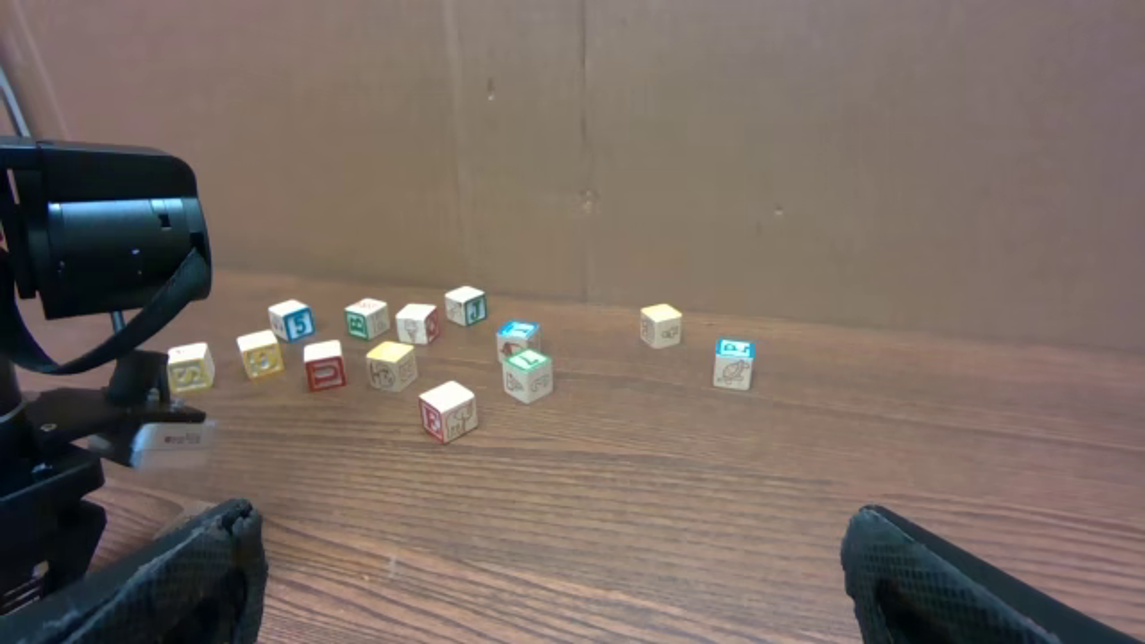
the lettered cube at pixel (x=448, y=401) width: 4.2 cm
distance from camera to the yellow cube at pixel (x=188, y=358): 49.0 cm
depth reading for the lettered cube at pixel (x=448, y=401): 42.1 cm
